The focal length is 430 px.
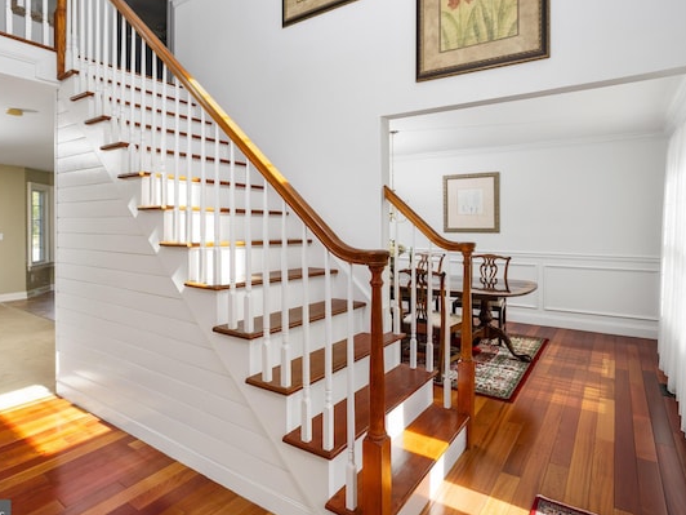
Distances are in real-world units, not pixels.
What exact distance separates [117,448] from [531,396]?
9.38ft

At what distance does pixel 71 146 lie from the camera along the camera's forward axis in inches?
115

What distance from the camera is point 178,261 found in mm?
2203

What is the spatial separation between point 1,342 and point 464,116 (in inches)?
213

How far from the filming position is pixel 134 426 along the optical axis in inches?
102

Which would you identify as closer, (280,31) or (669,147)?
(280,31)

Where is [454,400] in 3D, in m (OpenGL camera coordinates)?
(0.78, -1.01, -3.02)

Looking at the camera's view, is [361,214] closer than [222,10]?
Yes

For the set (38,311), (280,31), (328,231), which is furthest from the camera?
(38,311)

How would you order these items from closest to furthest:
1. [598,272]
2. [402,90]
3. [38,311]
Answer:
[402,90]
[598,272]
[38,311]

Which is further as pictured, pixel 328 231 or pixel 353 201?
pixel 353 201

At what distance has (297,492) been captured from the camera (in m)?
1.88

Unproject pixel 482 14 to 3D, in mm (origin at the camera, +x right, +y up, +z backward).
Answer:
(766, 1330, -2341)

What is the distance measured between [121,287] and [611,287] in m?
5.23

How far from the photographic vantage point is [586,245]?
530 cm

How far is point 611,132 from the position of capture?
16.0ft

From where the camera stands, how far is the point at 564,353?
172 inches

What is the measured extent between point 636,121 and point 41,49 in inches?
209

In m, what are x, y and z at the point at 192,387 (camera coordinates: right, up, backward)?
(-0.80, -0.69, -2.24)

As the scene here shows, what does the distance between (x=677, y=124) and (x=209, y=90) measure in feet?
13.6

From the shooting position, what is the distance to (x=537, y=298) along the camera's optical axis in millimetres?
5620

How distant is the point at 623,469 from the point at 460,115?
3.09 m

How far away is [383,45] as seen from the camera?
2.67 metres
